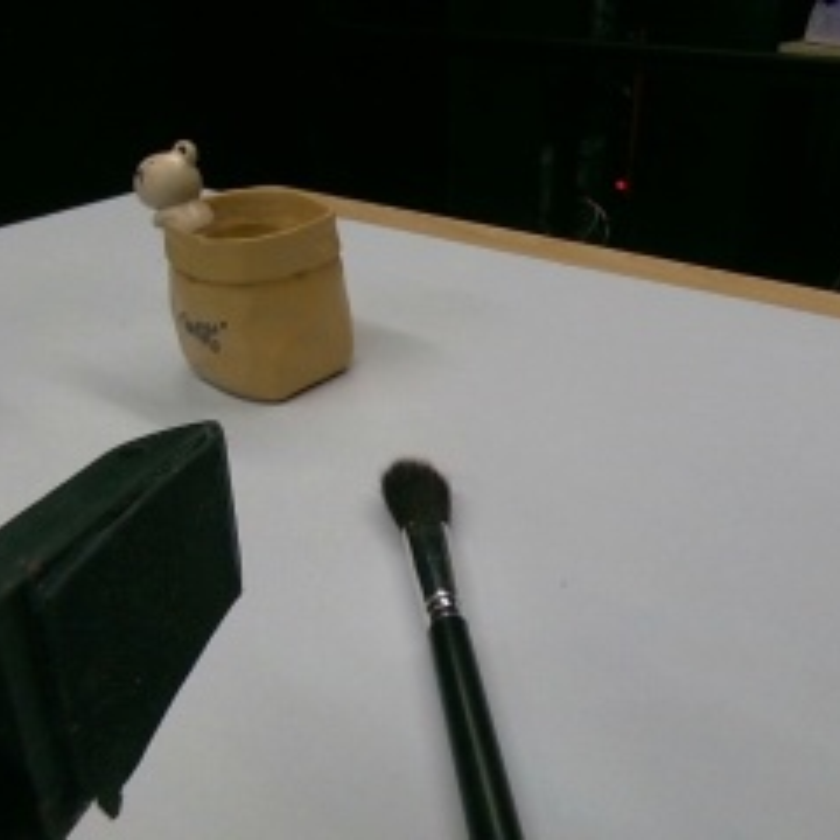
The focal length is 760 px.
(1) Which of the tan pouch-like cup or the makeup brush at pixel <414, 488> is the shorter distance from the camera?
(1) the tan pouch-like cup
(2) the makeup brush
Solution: (2) the makeup brush
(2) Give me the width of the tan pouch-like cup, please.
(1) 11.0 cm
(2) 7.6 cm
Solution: (2) 7.6 cm
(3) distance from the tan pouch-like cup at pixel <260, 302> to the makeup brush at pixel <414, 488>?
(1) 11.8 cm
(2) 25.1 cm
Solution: (1) 11.8 cm
